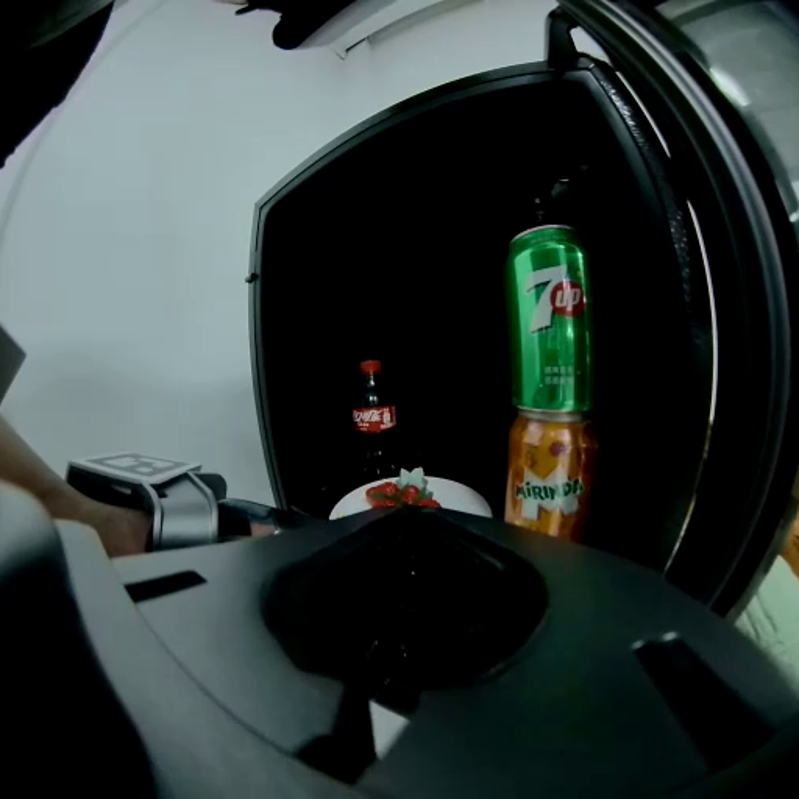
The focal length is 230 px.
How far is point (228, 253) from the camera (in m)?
0.41
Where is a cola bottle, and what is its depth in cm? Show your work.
Position in the image: (375, 417)
Edges: (354, 422), (396, 420)
Span in the image = sqrt((396 - 354)**2 + (422 - 420)**2) = 42 px
Physical span ~ 5.4 cm
Depth = focal length * physical span / span in the image = 230 * 5.4 / 42 = 29.6 cm
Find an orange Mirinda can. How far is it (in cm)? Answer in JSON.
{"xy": [551, 448], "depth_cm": 11.9}
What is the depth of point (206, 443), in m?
0.41
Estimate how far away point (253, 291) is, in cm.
21.6
